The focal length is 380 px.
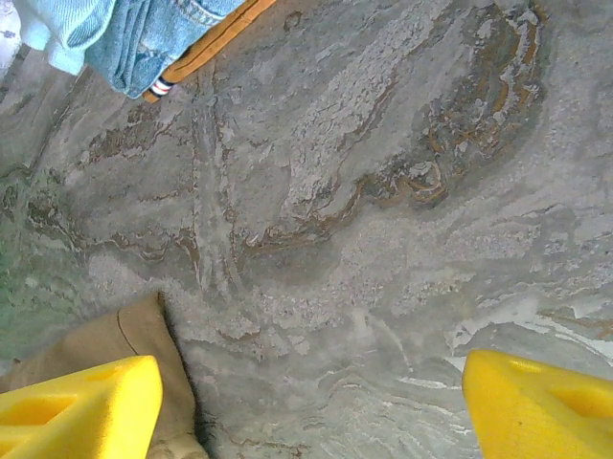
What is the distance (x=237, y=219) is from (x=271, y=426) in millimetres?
142

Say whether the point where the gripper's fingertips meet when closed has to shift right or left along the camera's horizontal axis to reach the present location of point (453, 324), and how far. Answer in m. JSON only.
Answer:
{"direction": "right", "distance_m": 0.071}

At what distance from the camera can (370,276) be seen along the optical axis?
210mm

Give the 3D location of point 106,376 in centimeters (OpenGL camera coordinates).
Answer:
(-4.3, -3.1, -7.9)

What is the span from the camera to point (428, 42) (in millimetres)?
192

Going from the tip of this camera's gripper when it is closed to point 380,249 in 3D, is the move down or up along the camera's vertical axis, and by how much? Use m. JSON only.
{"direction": "up", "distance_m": 0.025}

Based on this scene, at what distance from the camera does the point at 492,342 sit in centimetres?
17.6

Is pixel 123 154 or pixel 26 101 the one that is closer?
pixel 123 154

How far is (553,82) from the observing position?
6.41 inches

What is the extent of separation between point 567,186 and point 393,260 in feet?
0.28

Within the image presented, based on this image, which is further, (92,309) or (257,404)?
(92,309)

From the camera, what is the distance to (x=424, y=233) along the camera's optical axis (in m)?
0.19

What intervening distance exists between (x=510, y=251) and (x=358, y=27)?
0.15m

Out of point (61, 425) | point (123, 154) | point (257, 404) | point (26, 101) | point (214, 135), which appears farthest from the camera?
point (26, 101)

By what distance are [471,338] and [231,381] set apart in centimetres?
17.0

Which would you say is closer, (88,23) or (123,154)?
(88,23)

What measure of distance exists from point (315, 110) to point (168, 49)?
0.11 metres

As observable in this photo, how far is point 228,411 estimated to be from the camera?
269 mm

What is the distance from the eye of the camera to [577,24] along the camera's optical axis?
158mm

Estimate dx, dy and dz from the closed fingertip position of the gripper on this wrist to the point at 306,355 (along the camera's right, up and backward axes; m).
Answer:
(-0.002, -0.043, -0.139)

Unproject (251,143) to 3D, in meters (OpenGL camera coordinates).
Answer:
(-0.039, 0.059, -0.258)

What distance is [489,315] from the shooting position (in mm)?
176

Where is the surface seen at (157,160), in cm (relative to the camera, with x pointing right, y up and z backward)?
(-12.7, 5.9, -31.5)

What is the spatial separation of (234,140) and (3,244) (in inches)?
16.97

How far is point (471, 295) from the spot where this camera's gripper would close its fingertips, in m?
0.12

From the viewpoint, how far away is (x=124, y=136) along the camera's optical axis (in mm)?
342

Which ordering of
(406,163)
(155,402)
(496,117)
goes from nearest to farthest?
(155,402) < (496,117) < (406,163)
